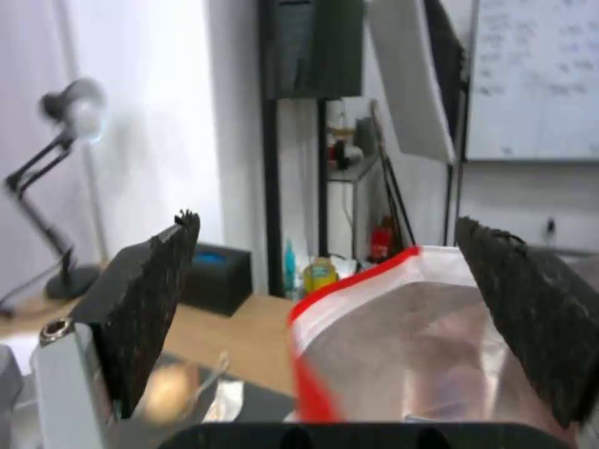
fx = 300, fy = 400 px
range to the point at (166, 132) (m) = 0.88
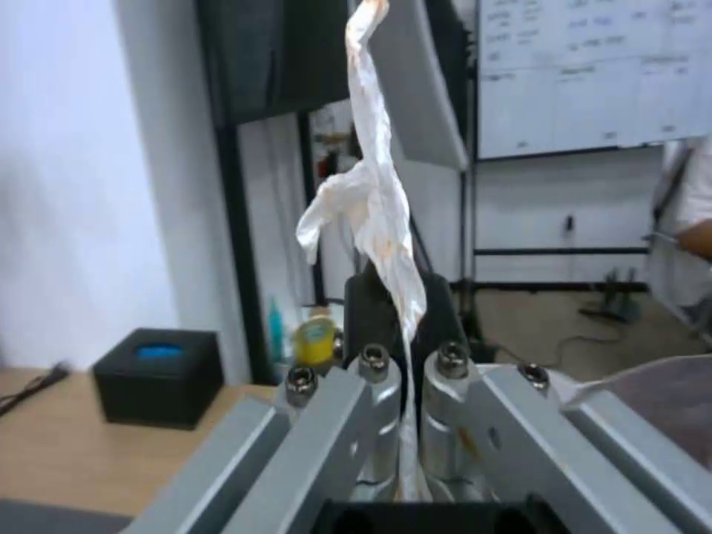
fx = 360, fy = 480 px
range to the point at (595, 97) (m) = 2.29
